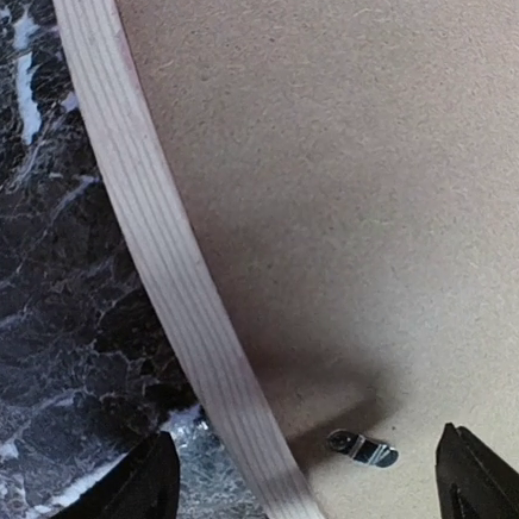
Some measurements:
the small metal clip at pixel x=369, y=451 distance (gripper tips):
1.1in
